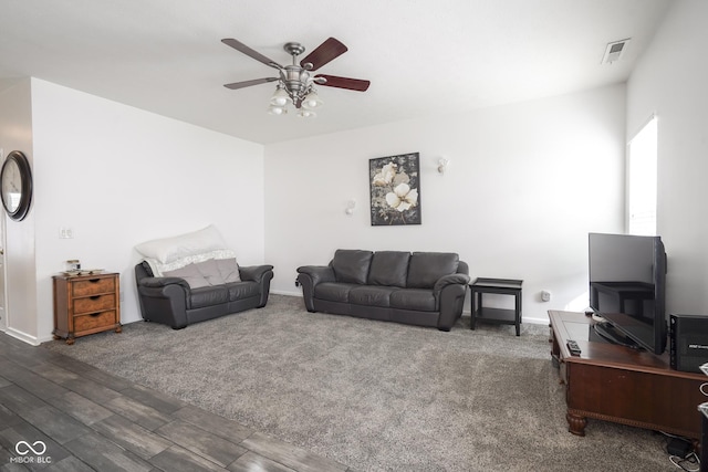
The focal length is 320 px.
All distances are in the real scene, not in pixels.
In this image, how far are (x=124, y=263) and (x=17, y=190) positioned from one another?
1.29 metres

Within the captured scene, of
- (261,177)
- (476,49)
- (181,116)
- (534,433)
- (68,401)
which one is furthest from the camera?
(261,177)

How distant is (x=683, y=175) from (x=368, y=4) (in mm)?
2370

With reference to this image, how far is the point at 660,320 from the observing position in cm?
174

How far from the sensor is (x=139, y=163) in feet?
14.4

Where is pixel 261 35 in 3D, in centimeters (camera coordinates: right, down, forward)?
(-74, -161, 261)

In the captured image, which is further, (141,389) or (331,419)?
(141,389)

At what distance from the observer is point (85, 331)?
3.50 m

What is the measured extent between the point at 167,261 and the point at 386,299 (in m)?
2.90

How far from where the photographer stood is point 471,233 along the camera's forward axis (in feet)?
14.6

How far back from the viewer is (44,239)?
3514mm

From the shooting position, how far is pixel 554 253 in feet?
13.0

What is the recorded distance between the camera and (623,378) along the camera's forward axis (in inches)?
69.2

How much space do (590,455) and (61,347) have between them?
4.52 m

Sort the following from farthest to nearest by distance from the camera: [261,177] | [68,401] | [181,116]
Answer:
[261,177]
[181,116]
[68,401]

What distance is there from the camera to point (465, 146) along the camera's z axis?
176 inches

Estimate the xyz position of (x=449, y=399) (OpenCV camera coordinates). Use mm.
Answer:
(660, 1130, 2242)

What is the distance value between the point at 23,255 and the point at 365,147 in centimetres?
448

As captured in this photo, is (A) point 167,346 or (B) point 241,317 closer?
(A) point 167,346

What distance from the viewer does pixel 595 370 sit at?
181 cm

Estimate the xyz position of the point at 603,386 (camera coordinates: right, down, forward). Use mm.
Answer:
(1382, 833, 1800)

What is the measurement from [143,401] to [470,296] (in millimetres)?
3540

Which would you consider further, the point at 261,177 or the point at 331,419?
the point at 261,177
